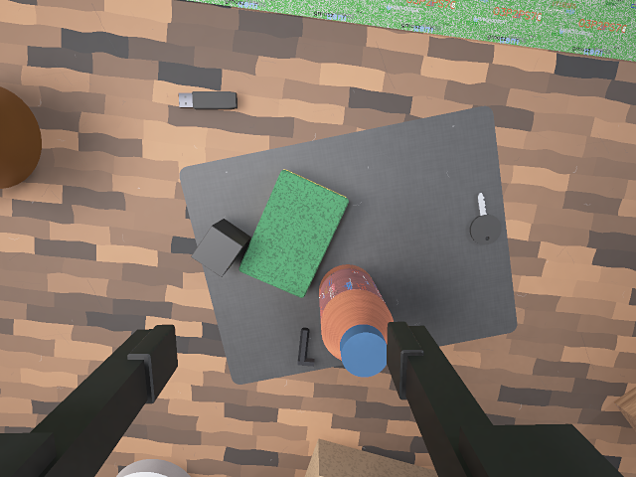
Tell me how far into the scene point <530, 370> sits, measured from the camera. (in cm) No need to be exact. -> 39 centimeters.
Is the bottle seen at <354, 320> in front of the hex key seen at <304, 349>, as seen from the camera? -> Yes.
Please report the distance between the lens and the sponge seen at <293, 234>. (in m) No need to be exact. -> 0.33 meters.
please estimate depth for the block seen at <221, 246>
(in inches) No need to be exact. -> 12 inches.
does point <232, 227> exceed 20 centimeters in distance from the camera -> Yes.
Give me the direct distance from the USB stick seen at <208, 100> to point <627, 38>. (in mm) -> 1270 millimeters.
